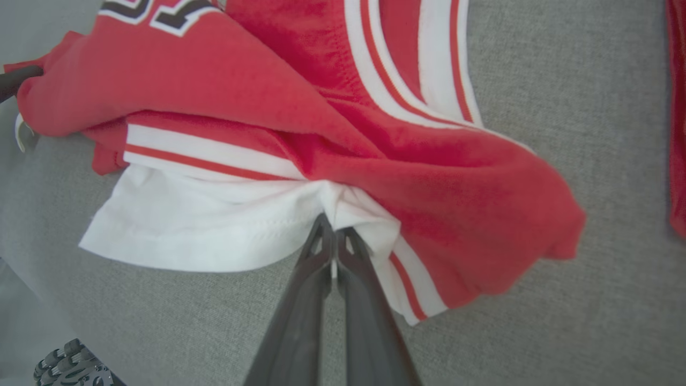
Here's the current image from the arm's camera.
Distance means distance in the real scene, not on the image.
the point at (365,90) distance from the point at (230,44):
0.05 meters
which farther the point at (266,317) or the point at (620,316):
the point at (266,317)
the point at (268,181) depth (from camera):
0.11 meters
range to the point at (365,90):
0.11 meters
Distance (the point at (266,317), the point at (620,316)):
0.13 meters
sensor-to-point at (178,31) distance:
0.08 meters
